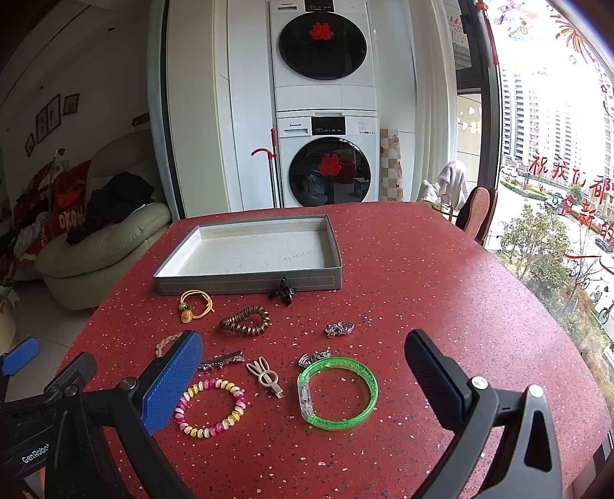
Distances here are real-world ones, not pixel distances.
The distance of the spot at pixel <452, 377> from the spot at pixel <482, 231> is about 40.1 inches.
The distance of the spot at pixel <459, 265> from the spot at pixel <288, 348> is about 12.8 inches.
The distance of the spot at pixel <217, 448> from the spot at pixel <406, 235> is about 19.1 inches.
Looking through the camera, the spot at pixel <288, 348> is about 9.6 inches away.
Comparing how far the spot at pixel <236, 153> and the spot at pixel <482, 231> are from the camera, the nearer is the spot at pixel <482, 231>.
